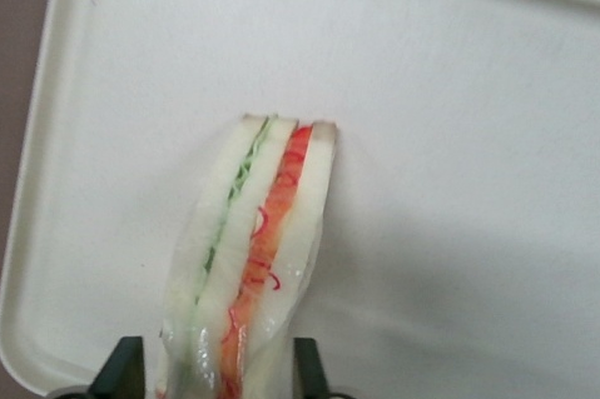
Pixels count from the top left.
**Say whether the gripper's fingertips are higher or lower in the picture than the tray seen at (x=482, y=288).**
lower

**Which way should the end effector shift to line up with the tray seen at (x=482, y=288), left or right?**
right

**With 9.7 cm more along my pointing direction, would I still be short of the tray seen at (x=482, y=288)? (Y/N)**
N

